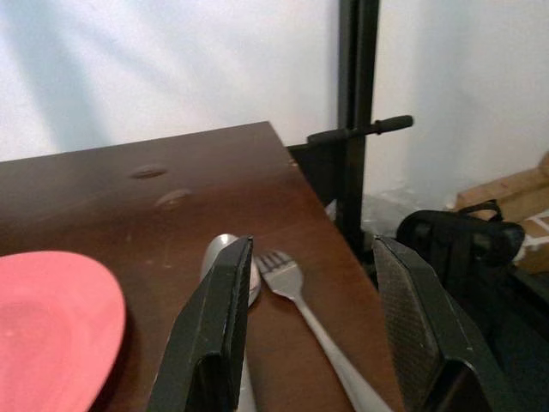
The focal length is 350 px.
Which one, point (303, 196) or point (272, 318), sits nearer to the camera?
point (272, 318)

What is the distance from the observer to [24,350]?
22.2 cm

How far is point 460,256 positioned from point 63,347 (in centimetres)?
80.7

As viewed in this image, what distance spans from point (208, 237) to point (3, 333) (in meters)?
0.159

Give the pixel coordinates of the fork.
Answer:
(300, 297)

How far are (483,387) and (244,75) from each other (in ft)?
2.567

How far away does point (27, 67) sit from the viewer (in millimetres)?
666

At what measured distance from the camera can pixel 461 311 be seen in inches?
2.97

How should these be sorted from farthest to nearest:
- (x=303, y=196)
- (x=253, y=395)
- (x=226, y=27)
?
(x=226, y=27) → (x=303, y=196) → (x=253, y=395)

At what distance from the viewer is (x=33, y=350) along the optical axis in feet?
0.726

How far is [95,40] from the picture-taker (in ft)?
2.197

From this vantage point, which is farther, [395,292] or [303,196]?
[303,196]

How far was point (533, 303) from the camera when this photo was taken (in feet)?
2.841

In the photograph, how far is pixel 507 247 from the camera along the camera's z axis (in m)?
0.808

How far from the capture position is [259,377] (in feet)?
0.637

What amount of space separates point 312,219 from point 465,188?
968 mm

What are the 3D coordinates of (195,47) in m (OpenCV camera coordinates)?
(-0.166, -0.316, 0.716)

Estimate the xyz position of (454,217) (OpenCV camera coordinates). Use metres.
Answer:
(0.424, 0.040, 0.819)
